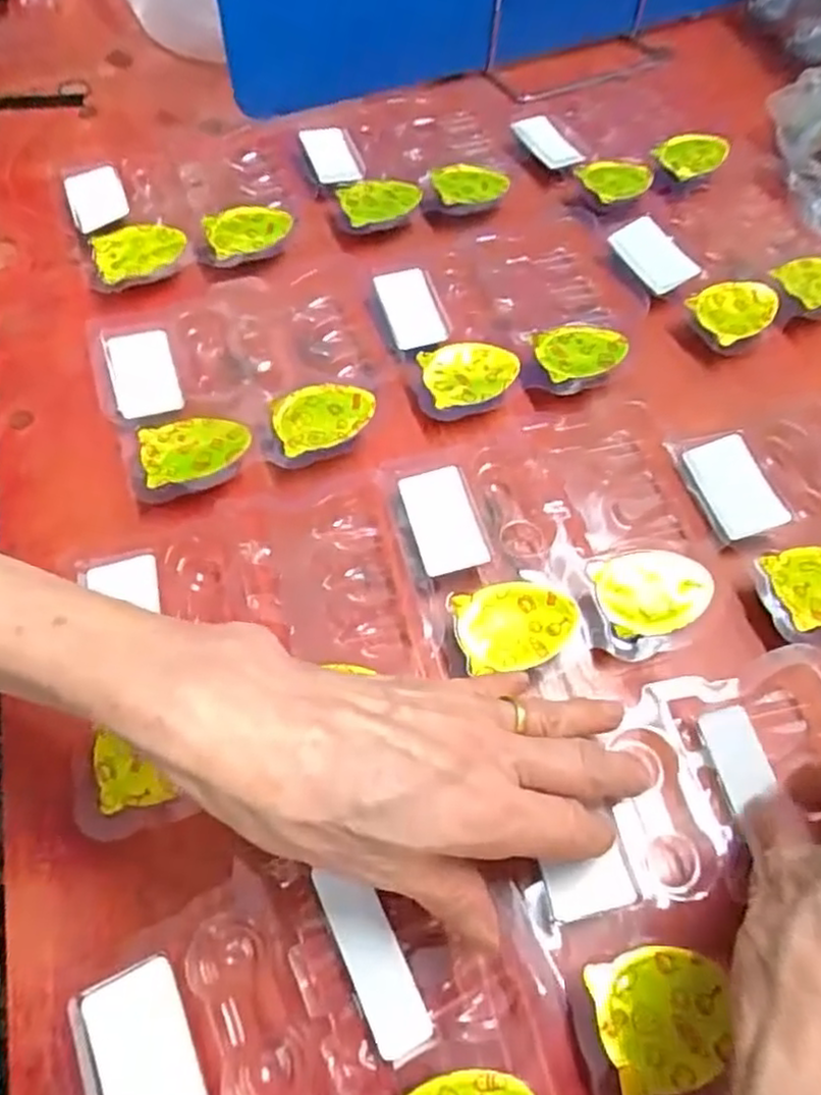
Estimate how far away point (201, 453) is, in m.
0.34
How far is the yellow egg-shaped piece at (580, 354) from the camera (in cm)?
39.1
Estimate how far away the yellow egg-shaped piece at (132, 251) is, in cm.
42.0
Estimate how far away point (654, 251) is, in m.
0.44
